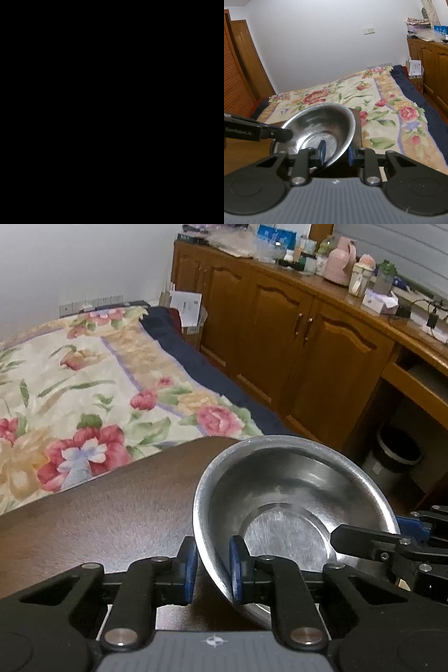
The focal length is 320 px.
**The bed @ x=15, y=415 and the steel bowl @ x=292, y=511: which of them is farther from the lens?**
The bed.

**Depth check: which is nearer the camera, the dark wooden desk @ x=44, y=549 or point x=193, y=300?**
The dark wooden desk @ x=44, y=549.

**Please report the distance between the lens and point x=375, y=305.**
Around 103.2 centimeters.

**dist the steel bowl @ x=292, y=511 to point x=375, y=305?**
Around 114.8 centimeters.

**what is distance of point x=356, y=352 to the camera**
Around 107.9 centimeters.

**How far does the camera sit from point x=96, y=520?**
Around 21.5 centimeters.

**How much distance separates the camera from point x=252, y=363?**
Around 157.8 centimeters.

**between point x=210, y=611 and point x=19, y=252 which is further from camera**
Point x=19, y=252.

